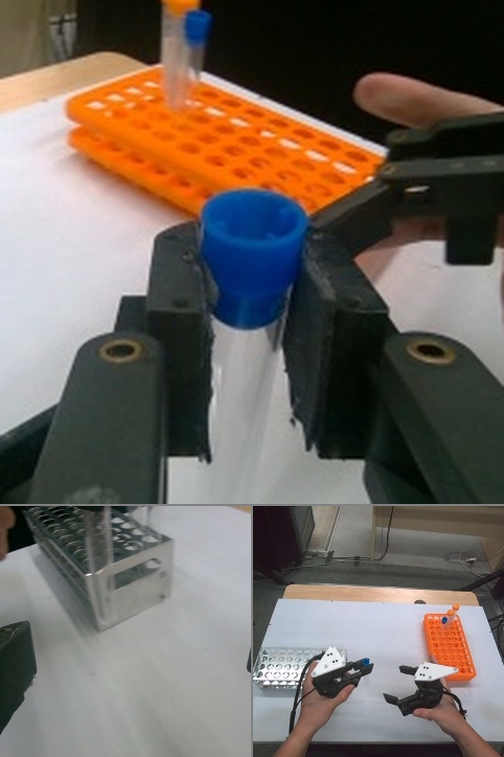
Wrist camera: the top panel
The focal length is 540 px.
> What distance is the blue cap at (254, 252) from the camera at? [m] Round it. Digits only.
0.09
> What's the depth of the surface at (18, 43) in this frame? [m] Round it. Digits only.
1.74
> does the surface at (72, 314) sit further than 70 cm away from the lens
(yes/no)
no
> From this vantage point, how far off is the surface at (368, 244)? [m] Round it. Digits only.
0.21
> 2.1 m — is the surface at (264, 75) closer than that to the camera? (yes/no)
yes
